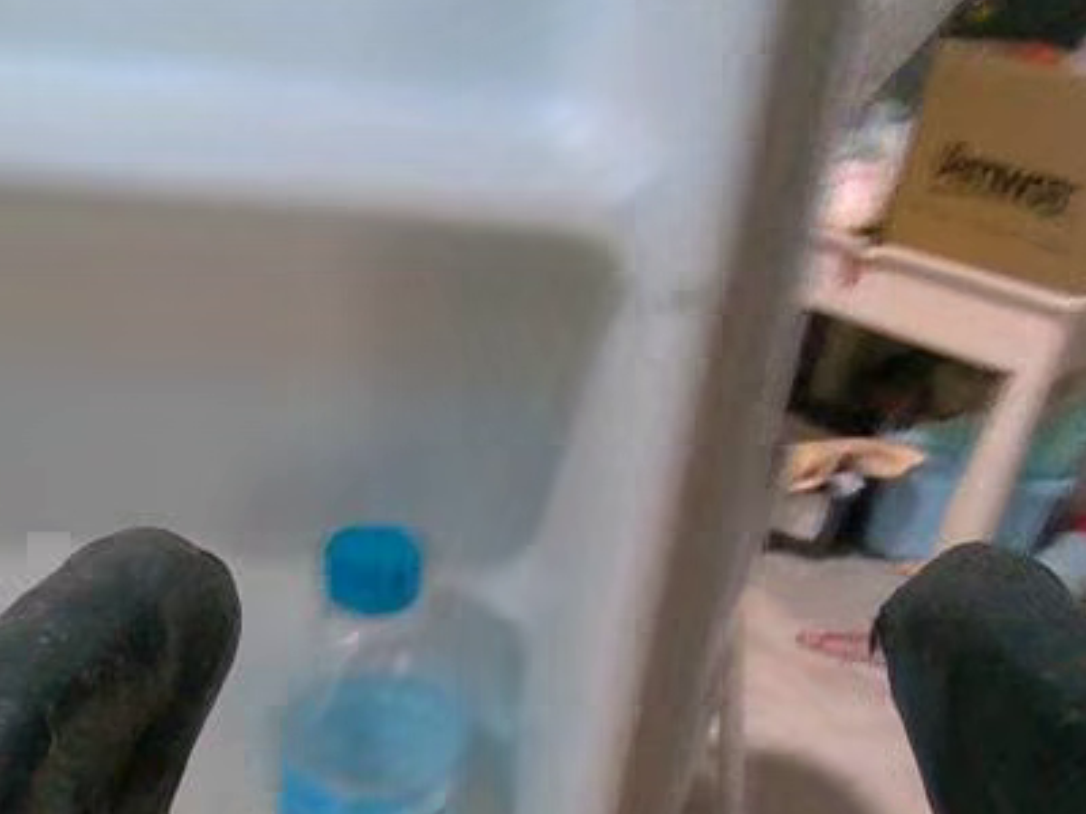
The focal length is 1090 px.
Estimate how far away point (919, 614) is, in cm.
9.6
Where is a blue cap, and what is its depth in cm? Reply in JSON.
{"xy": [373, 563], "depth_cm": 29.9}
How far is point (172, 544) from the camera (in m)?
0.09
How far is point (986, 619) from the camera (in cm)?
8.7
